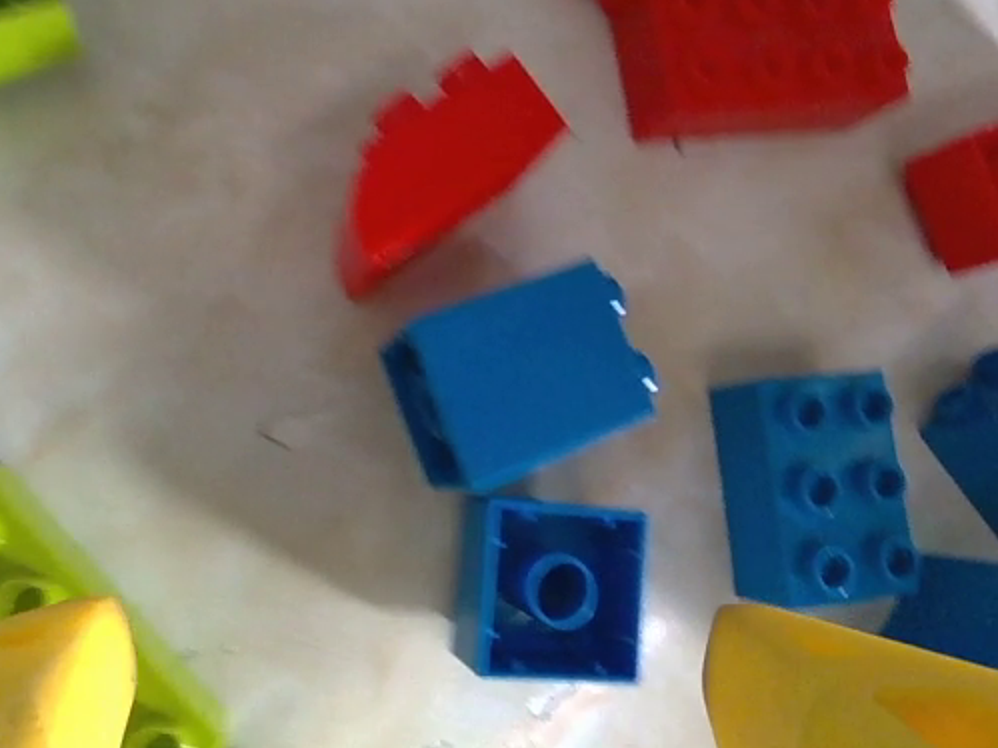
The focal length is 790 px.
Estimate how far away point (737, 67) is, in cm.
17.2
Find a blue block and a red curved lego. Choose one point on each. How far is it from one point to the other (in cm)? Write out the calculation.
Blue block: pixel (517, 377), depth ≈ 14.0 cm
Red curved lego: pixel (441, 159), depth ≈ 14.3 cm
Offset across the image ≈ 4.2 cm
Depth offset = 14.3 − 14.0 = 0.3 cm
Straight-line distance = √(offset across the image² + depth offset²) = √(4.2² + 0.3²) = 4.2 cm
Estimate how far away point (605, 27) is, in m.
0.191
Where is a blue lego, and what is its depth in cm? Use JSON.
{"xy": [997, 429], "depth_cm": 17.4}
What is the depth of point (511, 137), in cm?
14.7
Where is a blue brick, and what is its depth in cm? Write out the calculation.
Location: (811, 469)
Opposite edges: (800, 379), (830, 603)
Size in the image = √((830 − 800)² + (603 − 379)²) = 226 px
Actual size ≈ 4.6 cm
Distance from the camera = focal length × actual size / size in the image = 790 × 4.6 / 226 = 16.1 cm
